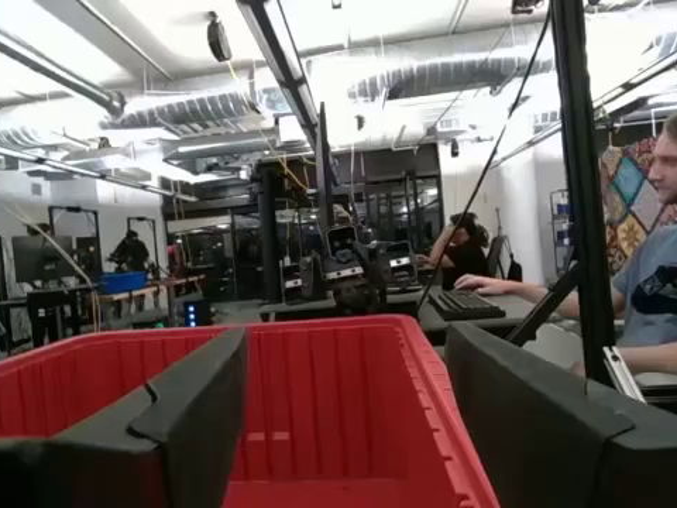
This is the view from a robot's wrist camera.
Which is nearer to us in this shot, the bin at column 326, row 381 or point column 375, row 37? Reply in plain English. The bin at column 326, row 381 is closest.
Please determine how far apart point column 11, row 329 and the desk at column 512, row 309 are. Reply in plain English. Close to 15.7 feet.
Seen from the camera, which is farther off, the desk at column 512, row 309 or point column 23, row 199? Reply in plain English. Farther: point column 23, row 199
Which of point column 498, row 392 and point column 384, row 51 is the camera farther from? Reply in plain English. Point column 384, row 51 is the more distant one.
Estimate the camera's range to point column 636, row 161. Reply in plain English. Roughly 12.8 feet.
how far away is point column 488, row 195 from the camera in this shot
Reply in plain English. The depth is 19.2 feet.
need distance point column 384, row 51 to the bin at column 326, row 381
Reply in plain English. That's roughly 14.7 feet.
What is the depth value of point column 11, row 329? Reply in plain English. It's 13.9 feet away.
